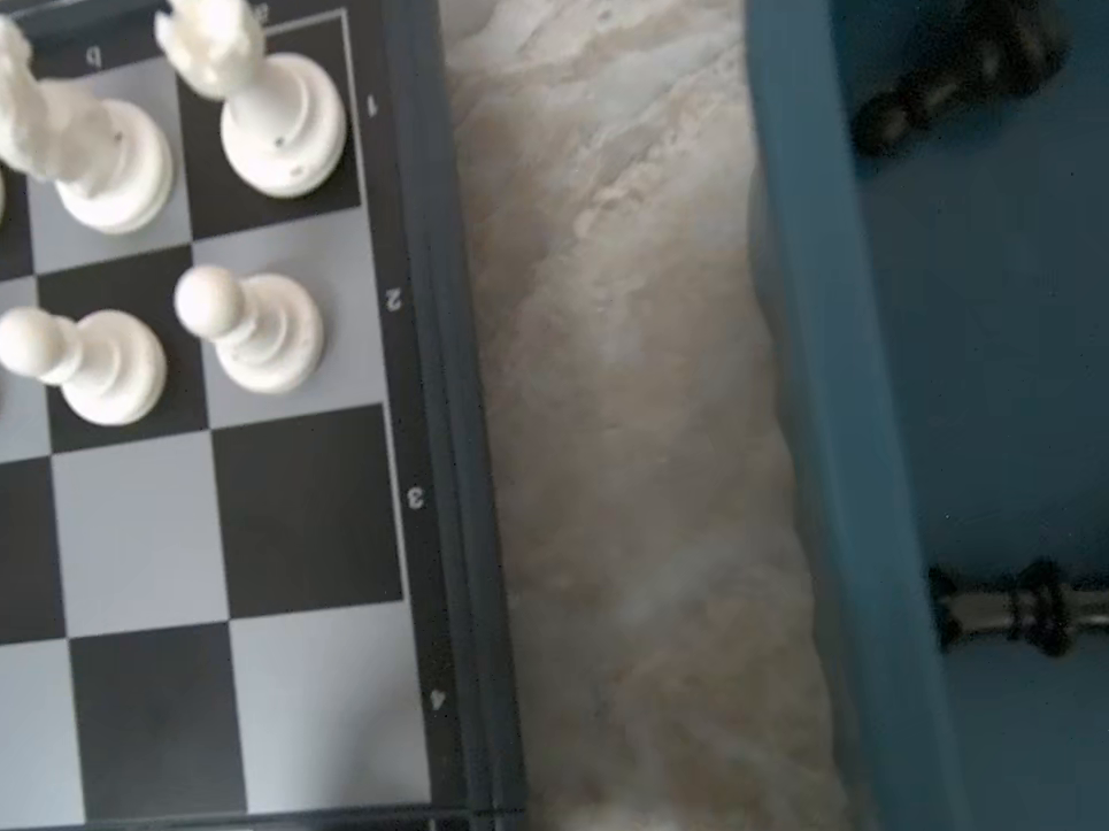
Which side edge of the frame is the pawn at x=100, y=360 closest to: right or left? -> Left
If I pad the canvas so the pawn at x=100, y=360 ends up centred, which side needs no padding, left or right? -> Right
